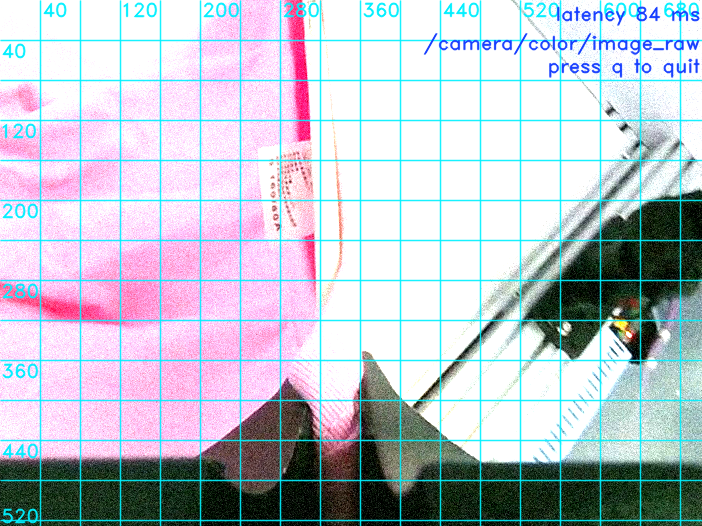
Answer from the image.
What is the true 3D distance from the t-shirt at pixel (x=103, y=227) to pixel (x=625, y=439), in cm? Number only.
52.3
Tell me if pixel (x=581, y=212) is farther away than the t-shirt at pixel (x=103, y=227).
Yes
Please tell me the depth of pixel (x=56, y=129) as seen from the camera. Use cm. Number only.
40.2
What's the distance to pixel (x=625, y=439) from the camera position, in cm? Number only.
55.7
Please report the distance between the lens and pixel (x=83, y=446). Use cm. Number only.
35.5
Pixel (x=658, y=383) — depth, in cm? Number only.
60.0
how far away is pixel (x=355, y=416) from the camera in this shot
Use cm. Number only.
9.7
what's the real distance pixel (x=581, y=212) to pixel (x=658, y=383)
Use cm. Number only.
20.9
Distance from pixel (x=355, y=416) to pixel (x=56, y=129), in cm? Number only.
39.2
